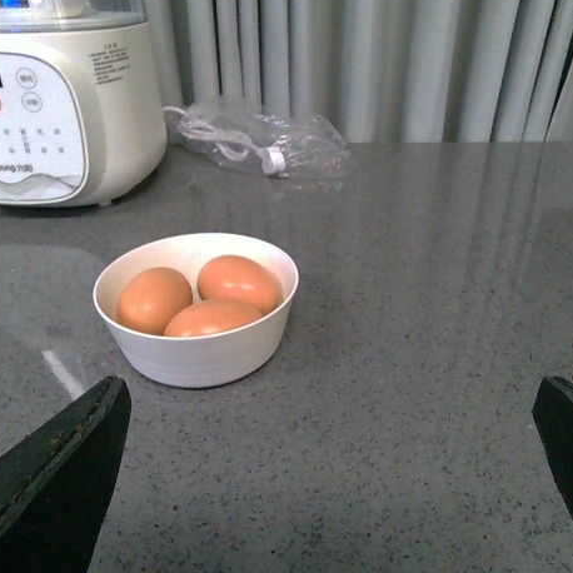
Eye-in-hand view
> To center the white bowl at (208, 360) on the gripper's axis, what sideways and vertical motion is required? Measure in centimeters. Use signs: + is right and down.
-4.6, 9.5
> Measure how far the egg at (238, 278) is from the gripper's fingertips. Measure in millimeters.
209
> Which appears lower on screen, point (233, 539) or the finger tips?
point (233, 539)
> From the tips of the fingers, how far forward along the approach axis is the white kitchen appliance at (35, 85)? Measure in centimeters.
35.8
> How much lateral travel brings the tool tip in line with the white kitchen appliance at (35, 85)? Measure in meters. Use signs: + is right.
-0.214
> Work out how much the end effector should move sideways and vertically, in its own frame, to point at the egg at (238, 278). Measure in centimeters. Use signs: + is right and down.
-3.6, 8.3
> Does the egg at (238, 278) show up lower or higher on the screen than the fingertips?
higher
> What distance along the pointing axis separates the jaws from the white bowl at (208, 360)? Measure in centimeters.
12.4
